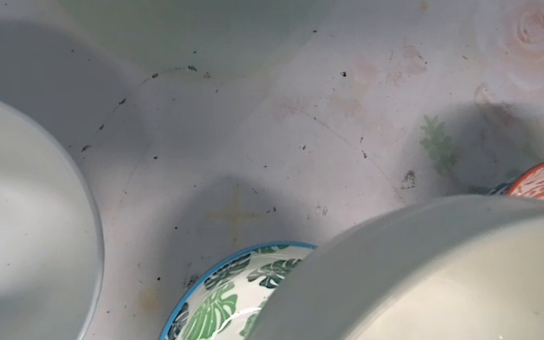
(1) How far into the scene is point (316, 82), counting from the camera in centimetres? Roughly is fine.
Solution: 28
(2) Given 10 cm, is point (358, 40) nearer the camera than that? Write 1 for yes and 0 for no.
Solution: 0
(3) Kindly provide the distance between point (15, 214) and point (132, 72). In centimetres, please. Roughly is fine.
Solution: 9
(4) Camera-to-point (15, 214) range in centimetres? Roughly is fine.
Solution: 20
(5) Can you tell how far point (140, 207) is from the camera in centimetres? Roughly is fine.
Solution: 24
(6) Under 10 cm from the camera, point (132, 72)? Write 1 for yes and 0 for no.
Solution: 0
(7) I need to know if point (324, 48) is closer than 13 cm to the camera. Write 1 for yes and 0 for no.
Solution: 0
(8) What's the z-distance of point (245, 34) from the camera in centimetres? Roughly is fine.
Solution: 26
